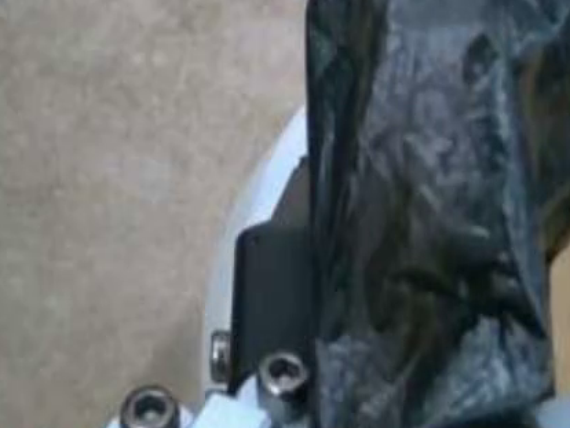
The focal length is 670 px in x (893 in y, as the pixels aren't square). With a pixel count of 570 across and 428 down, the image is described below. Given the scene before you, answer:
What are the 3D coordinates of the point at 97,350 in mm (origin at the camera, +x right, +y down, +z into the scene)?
(-127, 69, 450)

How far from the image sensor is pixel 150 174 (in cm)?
50.6

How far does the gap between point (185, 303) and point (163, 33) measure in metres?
0.17

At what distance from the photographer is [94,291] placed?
0.46 meters

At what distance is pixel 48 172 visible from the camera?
477mm

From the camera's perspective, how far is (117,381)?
449 millimetres

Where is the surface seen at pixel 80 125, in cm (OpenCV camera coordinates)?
(-15.2, -4.9, 49.7)

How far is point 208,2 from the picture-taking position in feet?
1.89

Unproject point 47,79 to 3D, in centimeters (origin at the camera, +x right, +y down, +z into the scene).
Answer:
(-17.8, -7.6, 49.9)

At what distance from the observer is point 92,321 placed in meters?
0.46

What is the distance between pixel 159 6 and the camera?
21.91 inches

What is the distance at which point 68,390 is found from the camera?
43.5cm

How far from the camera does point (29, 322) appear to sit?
0.44 m

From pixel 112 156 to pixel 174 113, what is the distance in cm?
5.8
